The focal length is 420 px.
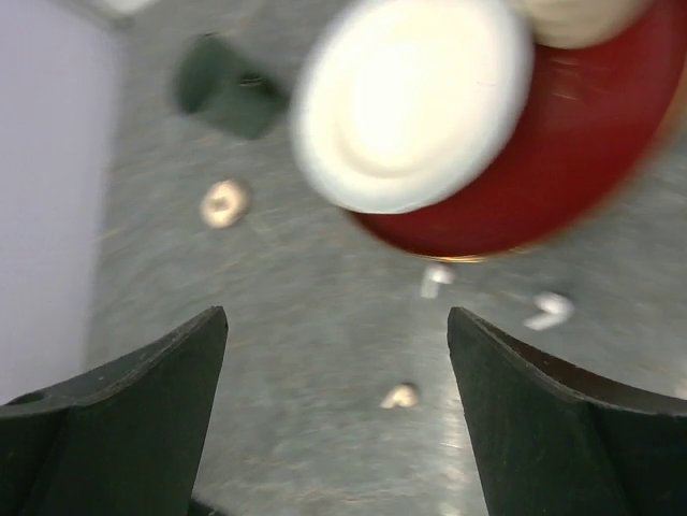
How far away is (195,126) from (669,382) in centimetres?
57.4

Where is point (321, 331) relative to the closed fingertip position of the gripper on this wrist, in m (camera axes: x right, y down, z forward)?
(-0.018, 0.051, 0.266)

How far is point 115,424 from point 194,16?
0.682 m

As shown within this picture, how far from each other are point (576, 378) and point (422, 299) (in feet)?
0.916

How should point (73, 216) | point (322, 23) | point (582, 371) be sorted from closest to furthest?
point (582, 371) < point (322, 23) < point (73, 216)

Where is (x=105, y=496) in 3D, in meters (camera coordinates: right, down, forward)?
(-0.042, 0.042, 0.074)

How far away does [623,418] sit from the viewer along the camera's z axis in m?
0.057

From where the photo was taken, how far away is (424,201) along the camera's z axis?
323mm

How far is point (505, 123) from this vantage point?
0.293 m

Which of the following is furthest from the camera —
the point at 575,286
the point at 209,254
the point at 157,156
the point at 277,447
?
the point at 157,156

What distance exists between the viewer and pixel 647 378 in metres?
0.269

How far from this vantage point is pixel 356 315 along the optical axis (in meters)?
0.395

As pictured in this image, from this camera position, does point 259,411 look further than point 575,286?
Yes

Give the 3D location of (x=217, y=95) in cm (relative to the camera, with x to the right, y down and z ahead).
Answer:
(-12.3, -16.3, 41.5)

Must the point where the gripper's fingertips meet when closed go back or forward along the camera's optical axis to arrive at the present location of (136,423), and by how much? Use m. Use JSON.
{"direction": "back", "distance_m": 0.064}

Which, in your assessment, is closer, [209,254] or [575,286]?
[575,286]

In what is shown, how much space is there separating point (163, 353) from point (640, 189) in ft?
1.035

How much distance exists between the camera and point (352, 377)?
0.389 meters

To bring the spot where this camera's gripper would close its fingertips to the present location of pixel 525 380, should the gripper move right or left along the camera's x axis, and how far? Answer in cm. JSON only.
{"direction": "right", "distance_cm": 4.0}

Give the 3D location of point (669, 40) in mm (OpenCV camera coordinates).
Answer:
(219, -146, 278)

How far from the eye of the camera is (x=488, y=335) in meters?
0.112

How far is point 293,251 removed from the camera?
44.8 centimetres

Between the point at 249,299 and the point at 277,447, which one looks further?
the point at 249,299

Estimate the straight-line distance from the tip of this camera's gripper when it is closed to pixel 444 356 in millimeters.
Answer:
221

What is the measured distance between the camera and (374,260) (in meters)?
0.392

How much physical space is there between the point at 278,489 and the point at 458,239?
304mm

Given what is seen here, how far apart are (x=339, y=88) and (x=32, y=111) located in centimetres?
57.0
